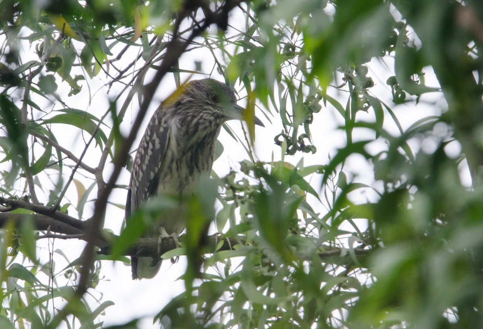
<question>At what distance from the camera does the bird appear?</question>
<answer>1.46 m</answer>
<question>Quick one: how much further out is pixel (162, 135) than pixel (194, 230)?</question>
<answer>0.76 m</answer>
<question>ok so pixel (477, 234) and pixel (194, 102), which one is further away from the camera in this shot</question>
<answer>Pixel (194, 102)</answer>
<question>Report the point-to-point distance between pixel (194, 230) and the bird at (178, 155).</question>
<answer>0.74 m</answer>
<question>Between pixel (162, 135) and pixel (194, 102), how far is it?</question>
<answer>0.11 m</answer>
